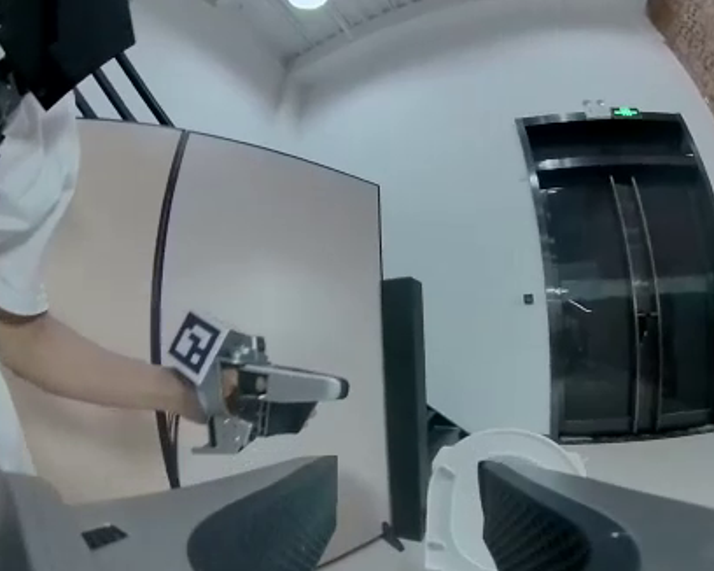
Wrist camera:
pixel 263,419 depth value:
0.286 meters
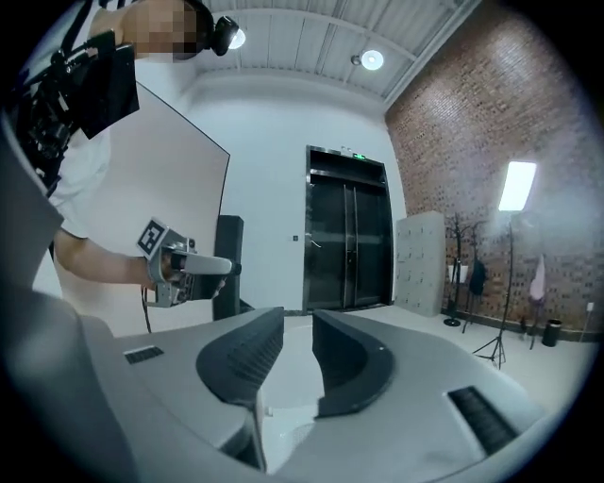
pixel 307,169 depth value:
2.562 meters
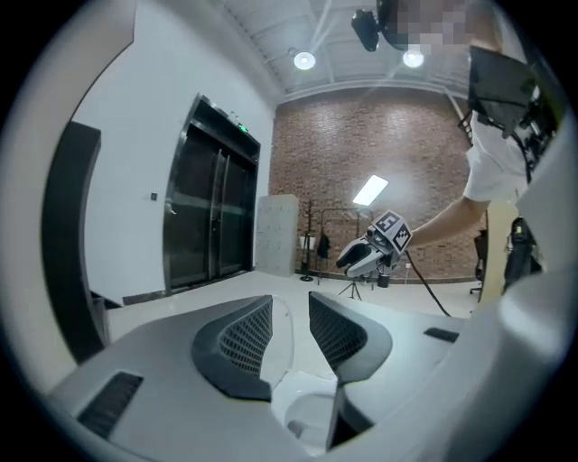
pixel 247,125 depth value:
2.717 meters
